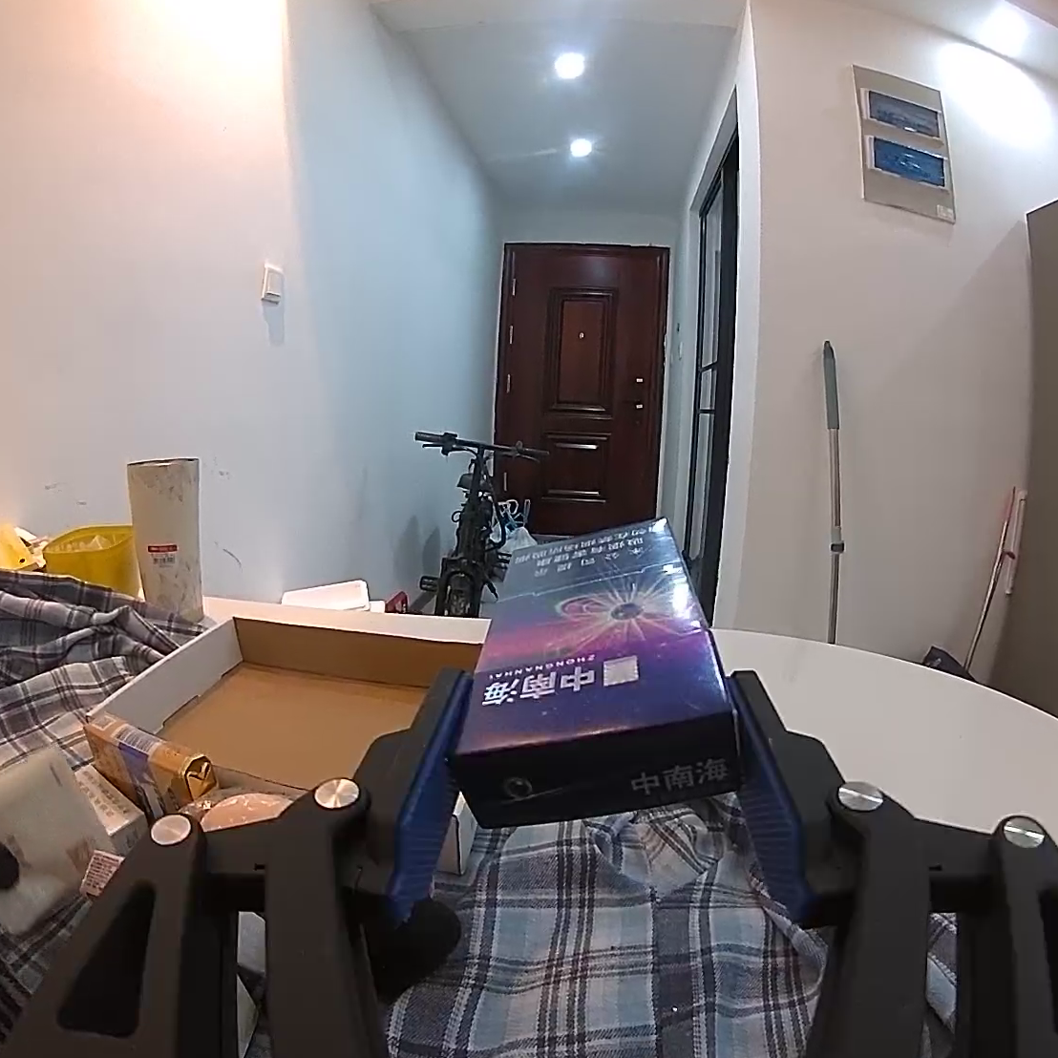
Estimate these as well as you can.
Planning a pinch grasp on the dark blue box at (x=601, y=705): how wide is it? Answer in cm.
roughly 5 cm
Which of the cardboard box at (x=283, y=705) and the dark blue box at (x=601, y=705) is at the front, depth-wise?
the dark blue box
